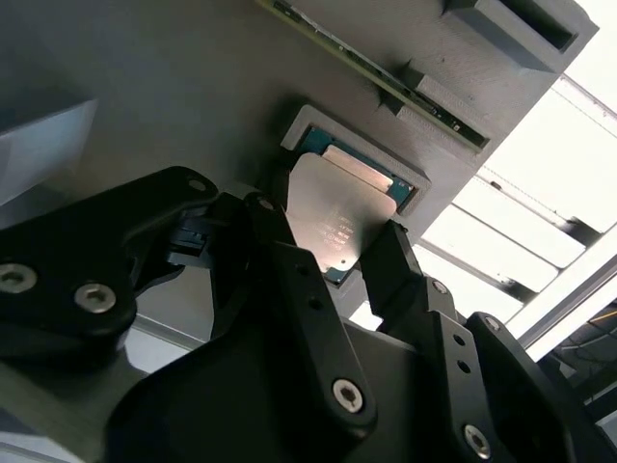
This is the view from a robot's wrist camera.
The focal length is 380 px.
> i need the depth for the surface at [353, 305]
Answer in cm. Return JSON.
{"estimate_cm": 18.9}
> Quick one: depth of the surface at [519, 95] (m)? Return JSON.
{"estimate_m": 0.140}
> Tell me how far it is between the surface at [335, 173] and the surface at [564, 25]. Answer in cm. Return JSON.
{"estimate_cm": 8.0}
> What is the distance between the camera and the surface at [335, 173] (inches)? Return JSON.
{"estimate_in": 5.4}
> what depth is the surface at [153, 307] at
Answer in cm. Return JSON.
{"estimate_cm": 19.1}
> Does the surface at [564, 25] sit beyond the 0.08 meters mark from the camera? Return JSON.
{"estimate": true}
